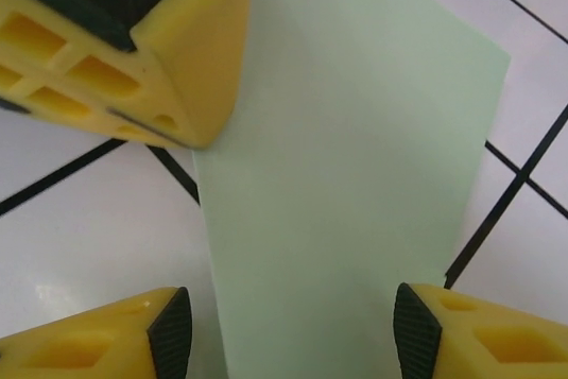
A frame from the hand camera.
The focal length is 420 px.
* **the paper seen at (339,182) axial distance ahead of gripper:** 2.1 inches
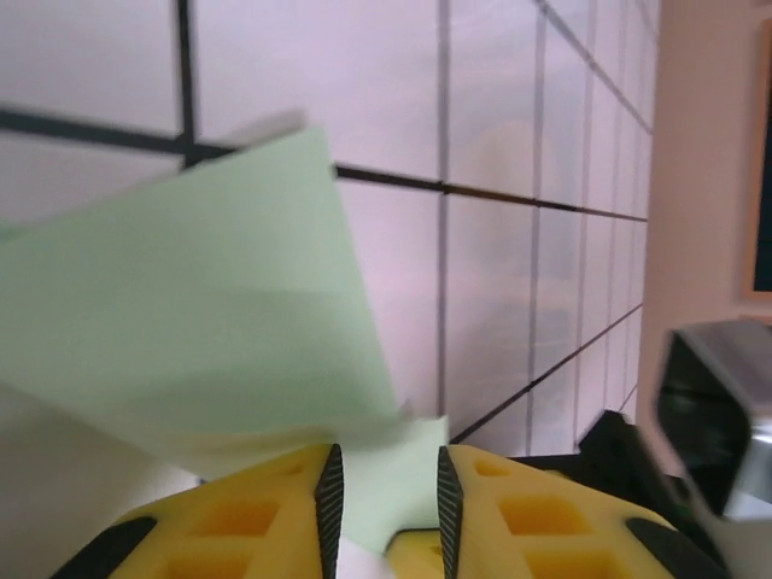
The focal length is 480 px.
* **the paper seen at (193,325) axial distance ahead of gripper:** 0.5 inches
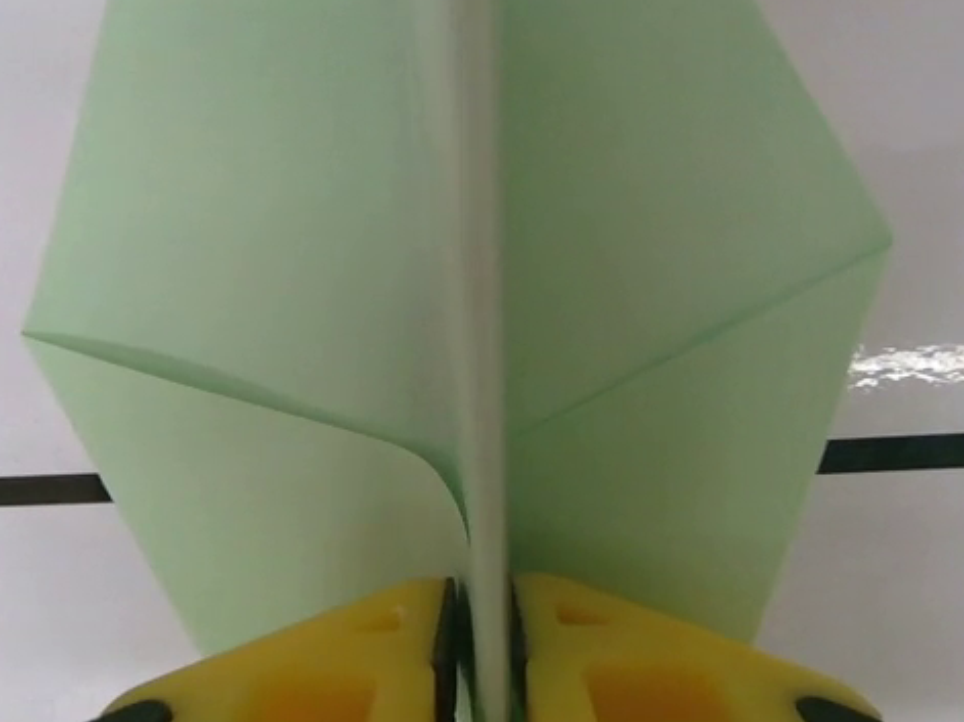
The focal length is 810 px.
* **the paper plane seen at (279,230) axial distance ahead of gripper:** 0.9 inches
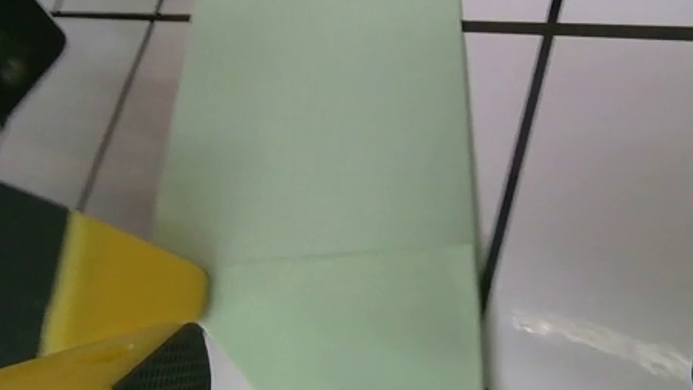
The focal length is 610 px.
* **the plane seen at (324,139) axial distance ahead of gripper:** 4.5 inches
